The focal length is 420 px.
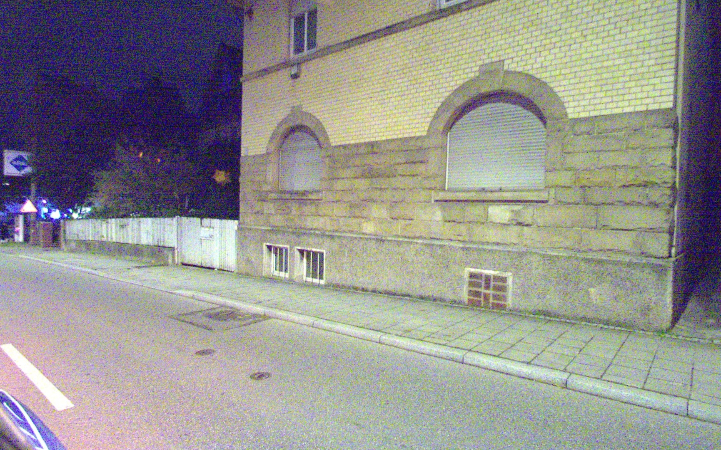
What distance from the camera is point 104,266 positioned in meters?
13.8

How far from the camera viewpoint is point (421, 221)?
23.8 ft

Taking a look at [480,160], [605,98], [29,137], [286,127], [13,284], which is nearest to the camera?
[605,98]

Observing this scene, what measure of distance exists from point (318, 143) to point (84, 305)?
544 centimetres

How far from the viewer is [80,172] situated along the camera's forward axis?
91.6 feet

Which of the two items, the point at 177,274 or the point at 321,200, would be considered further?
the point at 177,274

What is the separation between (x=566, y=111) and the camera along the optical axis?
5.69 metres

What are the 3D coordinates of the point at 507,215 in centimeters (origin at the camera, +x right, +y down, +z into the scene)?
(220, -14, 622)

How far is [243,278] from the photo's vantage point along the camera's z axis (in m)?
10.4

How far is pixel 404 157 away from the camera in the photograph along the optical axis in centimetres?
745

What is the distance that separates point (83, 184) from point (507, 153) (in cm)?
3191

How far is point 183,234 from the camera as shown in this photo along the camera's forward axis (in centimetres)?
1313

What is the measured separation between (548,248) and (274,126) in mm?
6790

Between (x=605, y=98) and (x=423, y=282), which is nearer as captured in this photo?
(x=605, y=98)

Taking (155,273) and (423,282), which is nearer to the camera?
(423,282)

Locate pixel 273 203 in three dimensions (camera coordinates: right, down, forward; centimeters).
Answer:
(-212, -51, 1003)

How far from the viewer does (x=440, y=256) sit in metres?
6.91

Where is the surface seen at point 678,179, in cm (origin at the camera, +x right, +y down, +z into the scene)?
(374, -53, 489)

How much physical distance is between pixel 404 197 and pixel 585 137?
3.01 m

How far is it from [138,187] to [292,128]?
10817 millimetres

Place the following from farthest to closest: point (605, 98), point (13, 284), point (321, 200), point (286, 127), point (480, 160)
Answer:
1. point (13, 284)
2. point (286, 127)
3. point (321, 200)
4. point (480, 160)
5. point (605, 98)

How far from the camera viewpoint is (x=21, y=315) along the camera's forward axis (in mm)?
6787

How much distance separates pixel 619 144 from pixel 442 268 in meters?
3.04
